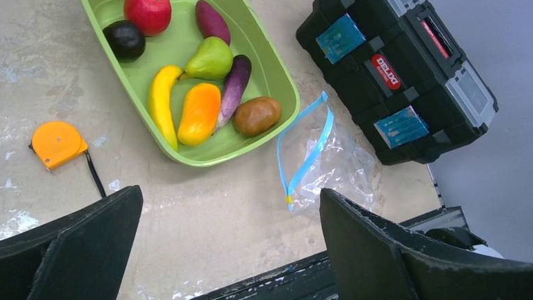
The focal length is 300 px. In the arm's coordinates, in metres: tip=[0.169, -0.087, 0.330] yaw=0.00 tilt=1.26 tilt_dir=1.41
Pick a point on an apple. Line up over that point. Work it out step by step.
Apple: pixel (148, 6)
Where the gripper would land: (136, 236)
Error right in the picture ≈ -0.038 m, ignoring height (the point only appears right of the landing spot because of the viewpoint)
Error up in the picture ≈ 0.339 m
Picture right, in the arm's axes = (cos(yaw), sin(yaw)) = (cos(0.00), sin(0.00)) = (1.000, 0.000)
Picture up, in the arm's axes = (-sin(yaw), cos(yaw)) = (0.000, 1.000)
Move = error right × picture right + error up × picture up = -0.038 × (1.000, 0.000) + 0.339 × (0.000, 1.000) = (-0.038, 0.339) m
Goal = tip + move = (0.169, -0.087) + (-0.038, 0.339) = (0.131, 0.252) m
Distance to move = √((-0.038)² + 0.339²) = 0.341 m
Lined up to begin with (within 0.02 m)? 0.341 ≥ 0.02, so no
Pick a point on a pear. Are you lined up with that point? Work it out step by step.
Pear: pixel (209, 65)
Where the gripper would land: (136, 236)
Error right in the picture ≈ 0.072 m
Error up in the picture ≈ 0.270 m
Picture right, in the arm's axes = (cos(yaw), sin(yaw)) = (cos(0.00), sin(0.00)) = (1.000, 0.000)
Picture up, in the arm's axes = (-sin(yaw), cos(yaw)) = (0.000, 1.000)
Move = error right × picture right + error up × picture up = 0.072 × (1.000, 0.000) + 0.270 × (0.000, 1.000) = (0.072, 0.270) m
Goal = tip + move = (0.169, -0.087) + (0.072, 0.270) = (0.241, 0.183) m
Distance to move = √(0.072² + 0.270²) = 0.279 m
Lined up (within 0.02 m)? 0.279 ≥ 0.02, so no
